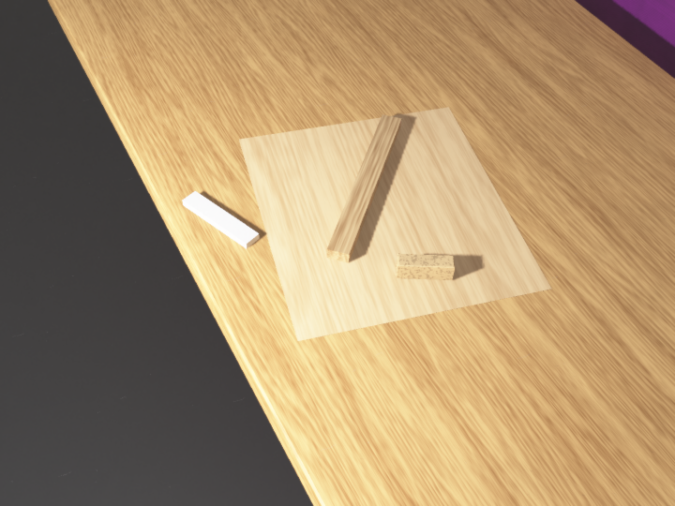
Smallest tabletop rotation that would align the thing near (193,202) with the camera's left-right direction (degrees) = 40
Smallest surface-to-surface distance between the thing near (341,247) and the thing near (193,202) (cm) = 7
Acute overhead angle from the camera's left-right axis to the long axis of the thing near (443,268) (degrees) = 1
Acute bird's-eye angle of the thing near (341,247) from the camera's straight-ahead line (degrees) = 14
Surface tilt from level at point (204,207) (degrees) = 1
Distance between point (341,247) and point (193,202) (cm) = 16
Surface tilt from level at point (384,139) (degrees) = 0
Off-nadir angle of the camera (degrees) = 41
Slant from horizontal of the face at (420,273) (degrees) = 90
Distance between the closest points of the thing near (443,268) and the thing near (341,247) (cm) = 4
